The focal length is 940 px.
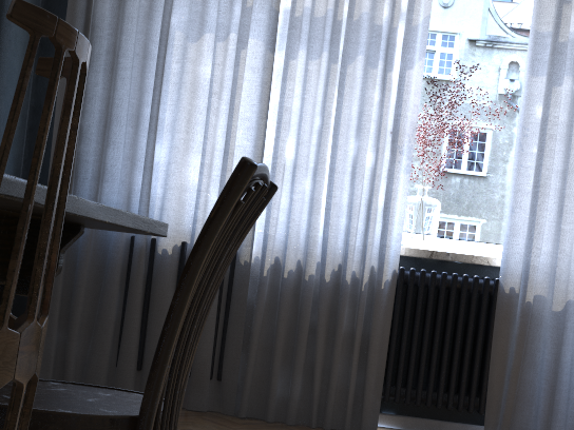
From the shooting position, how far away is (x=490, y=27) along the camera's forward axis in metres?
4.48

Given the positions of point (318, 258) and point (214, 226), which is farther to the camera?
point (318, 258)

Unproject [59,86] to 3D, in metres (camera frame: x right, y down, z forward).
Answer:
(-1.01, -0.57, 4.24)

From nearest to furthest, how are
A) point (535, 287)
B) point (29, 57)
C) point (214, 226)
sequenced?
point (29, 57) < point (214, 226) < point (535, 287)

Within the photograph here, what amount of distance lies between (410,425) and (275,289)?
87cm

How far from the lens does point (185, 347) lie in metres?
1.53

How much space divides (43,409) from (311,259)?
2.71 meters

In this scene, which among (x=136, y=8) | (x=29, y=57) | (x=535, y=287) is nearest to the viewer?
(x=29, y=57)

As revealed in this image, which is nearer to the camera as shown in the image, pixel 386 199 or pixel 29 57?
pixel 29 57

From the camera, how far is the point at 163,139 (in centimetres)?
423

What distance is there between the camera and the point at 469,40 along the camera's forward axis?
449 centimetres

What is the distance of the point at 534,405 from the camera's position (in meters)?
3.94

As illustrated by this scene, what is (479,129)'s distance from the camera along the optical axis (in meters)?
4.45

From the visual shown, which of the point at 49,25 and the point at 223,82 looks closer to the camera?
the point at 49,25

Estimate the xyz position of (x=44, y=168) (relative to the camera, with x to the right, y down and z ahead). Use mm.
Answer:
(-1131, -216, 4414)

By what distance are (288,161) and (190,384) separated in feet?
3.52

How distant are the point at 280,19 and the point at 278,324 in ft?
4.37

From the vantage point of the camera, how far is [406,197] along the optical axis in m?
4.10

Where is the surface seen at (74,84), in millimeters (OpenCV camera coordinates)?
(-201, -123, 902)

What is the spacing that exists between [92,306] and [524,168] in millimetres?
1999

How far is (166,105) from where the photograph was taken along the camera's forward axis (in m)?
4.24

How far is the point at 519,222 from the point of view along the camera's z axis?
4.01m

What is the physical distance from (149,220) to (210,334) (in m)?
2.29
